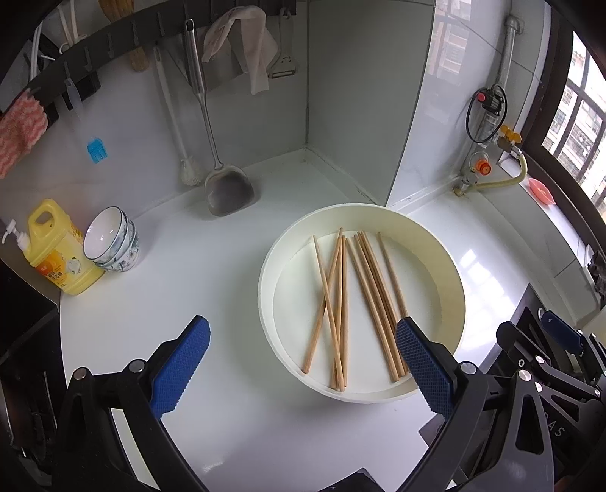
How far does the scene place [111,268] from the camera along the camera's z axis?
1.080ft

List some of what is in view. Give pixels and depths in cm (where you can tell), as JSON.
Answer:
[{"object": "round cream basin", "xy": [288, 242], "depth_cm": 34.1}, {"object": "metal spatula", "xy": [227, 189], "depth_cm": 41.2}, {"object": "yellow detergent jug", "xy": [57, 250]}]

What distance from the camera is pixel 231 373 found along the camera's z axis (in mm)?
292

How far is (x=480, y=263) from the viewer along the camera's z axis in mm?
392

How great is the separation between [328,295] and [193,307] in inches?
8.67

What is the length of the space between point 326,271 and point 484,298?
1.068 ft

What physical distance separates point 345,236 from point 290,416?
29.9 centimetres

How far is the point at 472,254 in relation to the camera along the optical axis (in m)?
0.40

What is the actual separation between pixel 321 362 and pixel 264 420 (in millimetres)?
118

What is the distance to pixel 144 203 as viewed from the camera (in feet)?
1.33

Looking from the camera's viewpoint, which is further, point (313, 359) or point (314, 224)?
point (314, 224)

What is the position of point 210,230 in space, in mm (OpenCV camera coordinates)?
(-184, -44, 437)

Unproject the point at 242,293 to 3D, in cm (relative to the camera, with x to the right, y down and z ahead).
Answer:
(-9.7, 6.6, 36.4)

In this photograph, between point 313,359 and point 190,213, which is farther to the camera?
point 190,213

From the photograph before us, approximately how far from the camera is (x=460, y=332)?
243 millimetres

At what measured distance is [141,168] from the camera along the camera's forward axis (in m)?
0.35

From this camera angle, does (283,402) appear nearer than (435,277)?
Yes

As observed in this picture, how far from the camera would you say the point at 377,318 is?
307mm
